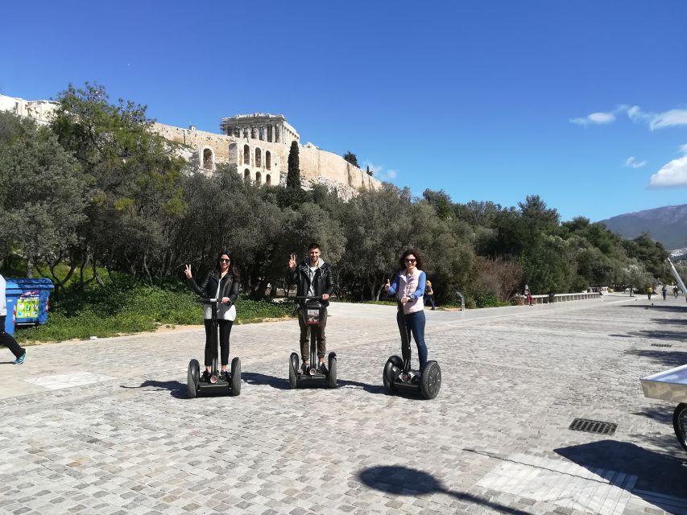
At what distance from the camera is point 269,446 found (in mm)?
4438

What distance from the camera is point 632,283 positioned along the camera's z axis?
7556cm

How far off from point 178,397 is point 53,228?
7972 millimetres

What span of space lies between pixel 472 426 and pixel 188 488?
2884mm

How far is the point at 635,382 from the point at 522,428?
3.39 m

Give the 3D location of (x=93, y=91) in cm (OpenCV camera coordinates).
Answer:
(-770, -512, 1528)

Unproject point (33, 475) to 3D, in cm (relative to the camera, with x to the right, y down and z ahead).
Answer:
(-234, 165, 375)

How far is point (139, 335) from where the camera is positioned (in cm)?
1214

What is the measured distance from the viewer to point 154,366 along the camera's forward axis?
8.15 meters

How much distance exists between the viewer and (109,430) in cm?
484

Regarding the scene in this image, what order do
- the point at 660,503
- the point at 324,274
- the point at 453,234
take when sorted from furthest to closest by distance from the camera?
the point at 453,234, the point at 324,274, the point at 660,503

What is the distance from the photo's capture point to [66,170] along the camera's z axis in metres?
12.7

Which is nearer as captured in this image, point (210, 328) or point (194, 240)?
point (210, 328)

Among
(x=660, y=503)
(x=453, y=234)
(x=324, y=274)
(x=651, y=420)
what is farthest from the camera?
(x=453, y=234)

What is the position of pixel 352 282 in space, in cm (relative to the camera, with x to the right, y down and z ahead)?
(63, 173, 3506)

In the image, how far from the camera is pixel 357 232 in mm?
31219

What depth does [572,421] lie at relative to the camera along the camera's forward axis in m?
5.33

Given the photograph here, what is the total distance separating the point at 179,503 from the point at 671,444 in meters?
4.29

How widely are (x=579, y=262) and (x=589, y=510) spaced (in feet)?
216

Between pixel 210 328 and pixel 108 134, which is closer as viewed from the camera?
pixel 210 328

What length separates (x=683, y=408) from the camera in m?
4.18

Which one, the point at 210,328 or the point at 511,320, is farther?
the point at 511,320

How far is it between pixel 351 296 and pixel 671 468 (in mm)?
31348
